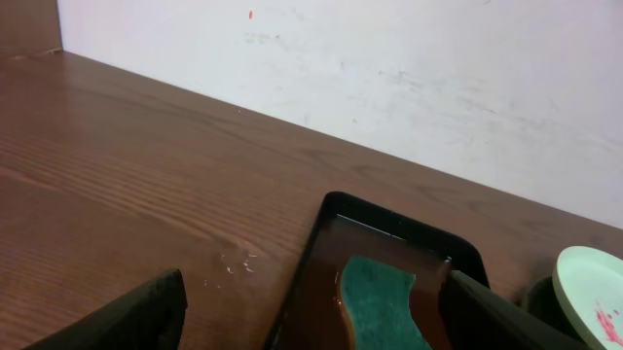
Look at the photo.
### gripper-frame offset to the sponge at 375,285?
Right 2.2 in; down 5.4 in; forward 5.4 in.

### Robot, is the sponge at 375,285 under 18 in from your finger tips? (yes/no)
Yes.

